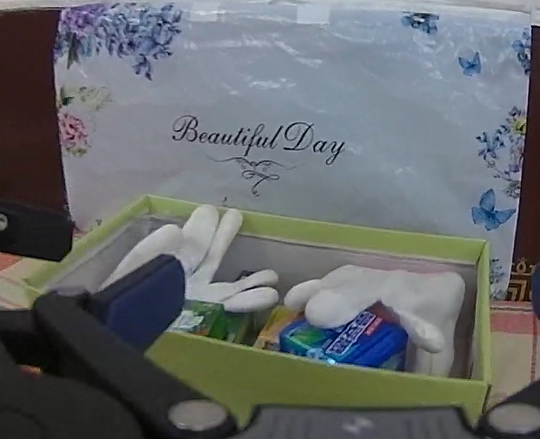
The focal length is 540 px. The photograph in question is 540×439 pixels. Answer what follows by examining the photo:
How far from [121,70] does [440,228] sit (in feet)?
1.134

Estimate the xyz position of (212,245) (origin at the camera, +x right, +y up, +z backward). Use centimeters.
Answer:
(-4.3, -2.0, -40.3)

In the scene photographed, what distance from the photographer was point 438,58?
411mm

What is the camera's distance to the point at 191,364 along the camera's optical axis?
0.942ft

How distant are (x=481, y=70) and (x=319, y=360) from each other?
278 mm

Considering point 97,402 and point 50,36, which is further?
point 50,36

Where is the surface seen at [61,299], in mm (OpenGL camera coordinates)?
(-37, -15, -92)

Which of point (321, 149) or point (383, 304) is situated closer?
point (383, 304)

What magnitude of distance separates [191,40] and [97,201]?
21.9 cm

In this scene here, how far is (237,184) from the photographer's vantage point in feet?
1.696

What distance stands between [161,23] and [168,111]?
85 mm

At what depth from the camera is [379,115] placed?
1.459 feet

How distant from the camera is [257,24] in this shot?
458mm

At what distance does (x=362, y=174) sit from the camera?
18.36 inches

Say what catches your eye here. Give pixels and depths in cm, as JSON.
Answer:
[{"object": "open light-green box", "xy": [281, 372], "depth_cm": 26.6}, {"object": "blue packet", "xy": [347, 341], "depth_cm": 28.7}]

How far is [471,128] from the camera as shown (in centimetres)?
42.0

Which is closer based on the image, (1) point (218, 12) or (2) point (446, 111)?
(2) point (446, 111)

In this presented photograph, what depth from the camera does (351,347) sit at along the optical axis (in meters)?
0.283
